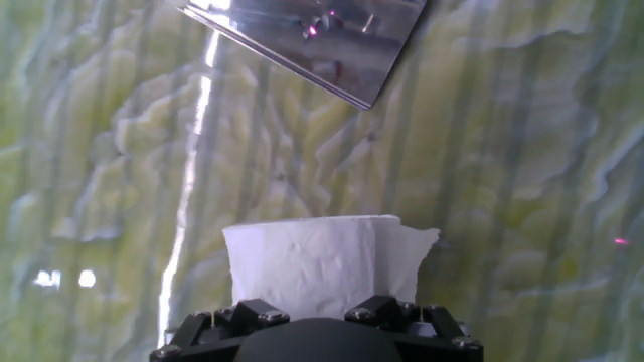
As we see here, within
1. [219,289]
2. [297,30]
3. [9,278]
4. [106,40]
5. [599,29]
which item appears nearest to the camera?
[599,29]

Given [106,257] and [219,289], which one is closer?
[219,289]

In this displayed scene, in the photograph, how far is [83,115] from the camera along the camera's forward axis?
0.427m

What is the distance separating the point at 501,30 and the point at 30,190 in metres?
0.447

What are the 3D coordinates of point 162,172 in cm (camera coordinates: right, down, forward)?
(-14.4, -0.4, 40.4)

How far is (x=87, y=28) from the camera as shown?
422 mm

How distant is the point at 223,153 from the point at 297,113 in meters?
0.074

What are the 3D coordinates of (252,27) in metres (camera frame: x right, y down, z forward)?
(-0.059, -0.121, 0.371)

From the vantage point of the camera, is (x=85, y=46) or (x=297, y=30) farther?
(x=85, y=46)

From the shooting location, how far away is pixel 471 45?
12.86 inches

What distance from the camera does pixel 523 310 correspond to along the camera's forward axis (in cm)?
32.3

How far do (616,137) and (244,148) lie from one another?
27.2 cm

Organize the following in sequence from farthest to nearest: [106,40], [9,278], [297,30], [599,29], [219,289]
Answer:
[9,278]
[106,40]
[219,289]
[297,30]
[599,29]

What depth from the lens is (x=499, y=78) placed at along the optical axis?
0.322m

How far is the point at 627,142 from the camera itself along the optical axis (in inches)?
11.84

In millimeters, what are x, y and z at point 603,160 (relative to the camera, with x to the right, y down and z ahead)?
(186, -11, 305)

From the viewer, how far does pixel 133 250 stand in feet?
1.363

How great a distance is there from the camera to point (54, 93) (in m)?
0.435

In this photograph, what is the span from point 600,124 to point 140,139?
14.36 inches

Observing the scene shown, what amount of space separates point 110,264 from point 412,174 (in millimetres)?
289

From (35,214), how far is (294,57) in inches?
11.89

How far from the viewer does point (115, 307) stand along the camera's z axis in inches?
16.65
